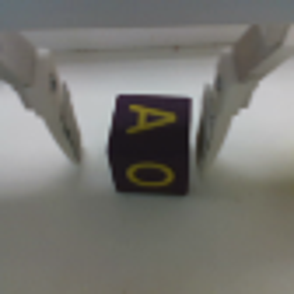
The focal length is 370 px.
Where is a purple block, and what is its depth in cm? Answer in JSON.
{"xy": [148, 148], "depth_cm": 15.7}
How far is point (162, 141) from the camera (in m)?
0.158
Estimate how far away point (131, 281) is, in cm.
15.2
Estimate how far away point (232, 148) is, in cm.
19.3
